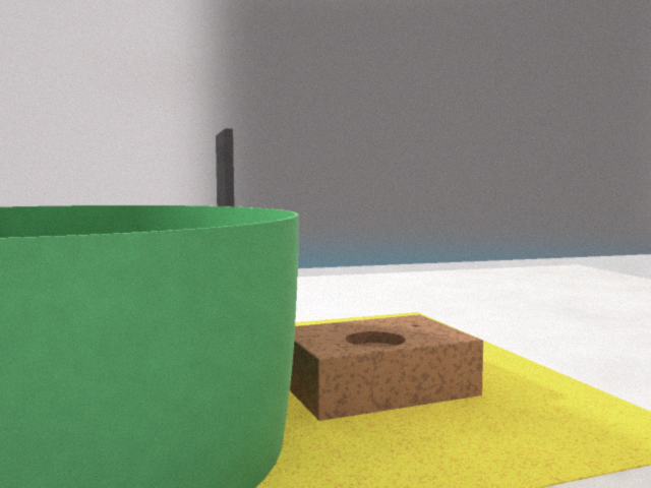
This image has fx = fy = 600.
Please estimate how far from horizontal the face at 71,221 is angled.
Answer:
89 deg.
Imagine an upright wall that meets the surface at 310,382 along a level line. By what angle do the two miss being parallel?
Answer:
0 deg.
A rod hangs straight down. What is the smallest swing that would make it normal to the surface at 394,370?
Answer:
90 deg.
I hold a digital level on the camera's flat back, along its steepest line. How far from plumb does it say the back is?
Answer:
6 deg.
